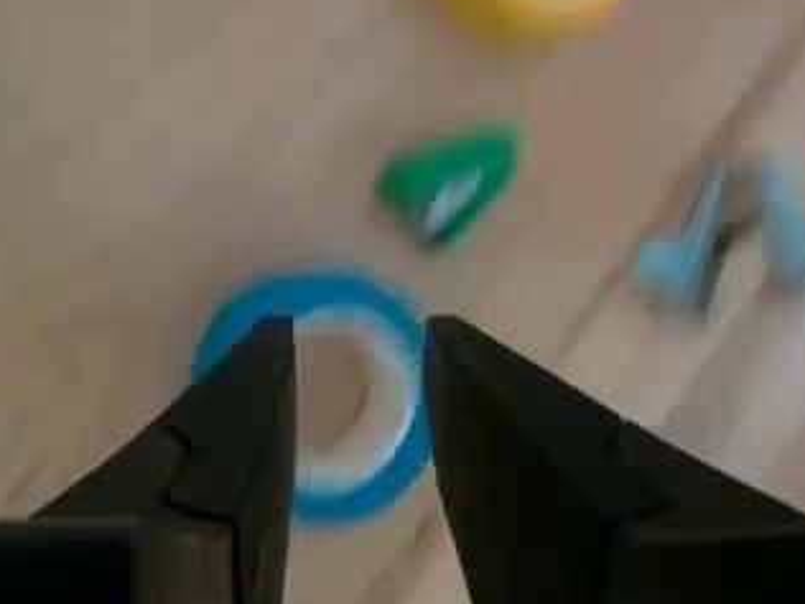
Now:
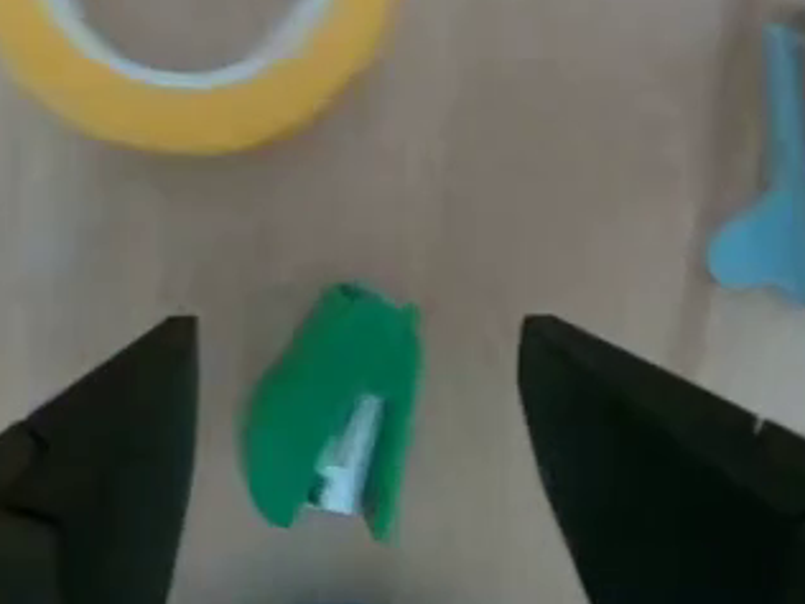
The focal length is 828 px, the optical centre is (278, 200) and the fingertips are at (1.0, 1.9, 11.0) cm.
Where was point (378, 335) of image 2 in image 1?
[502, 146]
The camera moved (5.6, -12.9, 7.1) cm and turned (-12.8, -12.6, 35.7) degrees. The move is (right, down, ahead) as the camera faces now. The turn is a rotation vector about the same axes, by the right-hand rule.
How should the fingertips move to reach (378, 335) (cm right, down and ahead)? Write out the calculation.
In image 1: (502, 146)
Lens distortion: small
Without the rotation = (502, 146) rotated by (12.8, 12.6, -35.7) degrees = (573, -249)
Disparity in y = -249 - 335 = -584 px
Pixels from centre = -249 - 200 = -449 px
Depth = (focal length * move down - pixels from centre * move ahead) / disparity = (828 * (-12.9) - (-449) * 7.1) / (-584) = (-10681.2 - (-3187.9)) / (-584) = -7493.3 / (-584) = 12.8 cm
Right of the camera = (x - centre x) * depth / focal length = (378 - 278) * 12.8 / 828 = 1.5 cm
Down from the camera = (y - centre y) * depth / focal length = (335 - 200) * 12.8 / 828 = 2.1 cm
From the fingertips = (right, down, depth) - fingertips = (1.5, 2.1, 12.8) - (1.0, 1.9, 11.0) = (0.5, 0.2, 1.8) cm
Between the fingers? no
